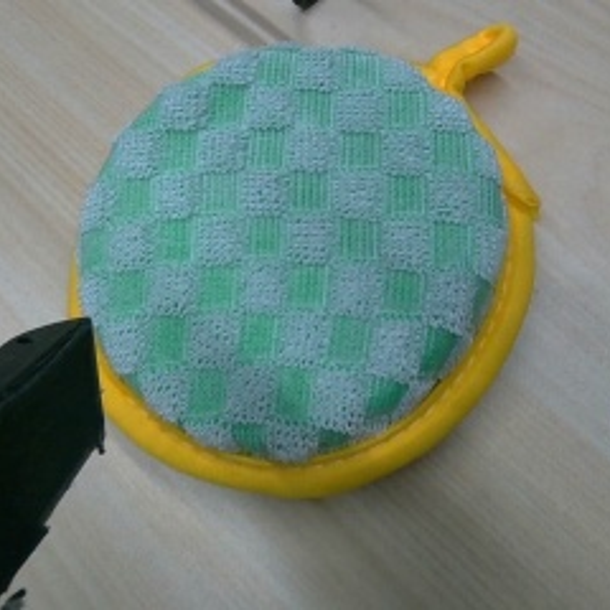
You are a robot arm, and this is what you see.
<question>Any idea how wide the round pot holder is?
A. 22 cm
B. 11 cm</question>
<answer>B.</answer>
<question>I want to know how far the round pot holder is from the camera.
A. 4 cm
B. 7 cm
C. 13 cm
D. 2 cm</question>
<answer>C.</answer>
